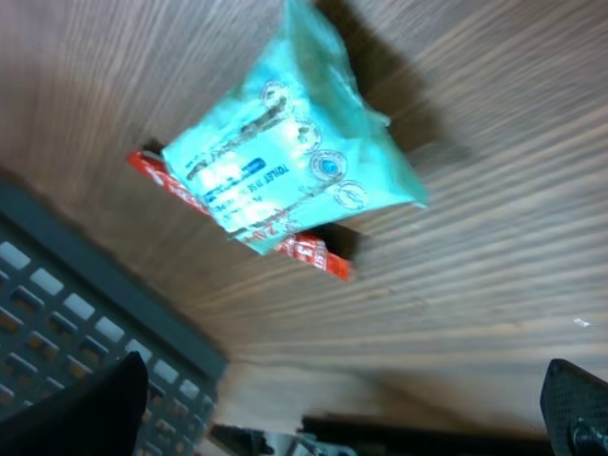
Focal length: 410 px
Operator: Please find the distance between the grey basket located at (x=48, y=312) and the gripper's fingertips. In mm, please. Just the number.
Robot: 391
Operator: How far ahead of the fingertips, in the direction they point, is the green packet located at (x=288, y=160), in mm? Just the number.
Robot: 87
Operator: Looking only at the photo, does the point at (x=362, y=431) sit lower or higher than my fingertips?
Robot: lower
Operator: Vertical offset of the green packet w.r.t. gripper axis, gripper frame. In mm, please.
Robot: up: 28
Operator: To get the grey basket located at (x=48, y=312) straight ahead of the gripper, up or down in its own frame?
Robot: down
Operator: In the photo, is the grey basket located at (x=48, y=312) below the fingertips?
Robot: no
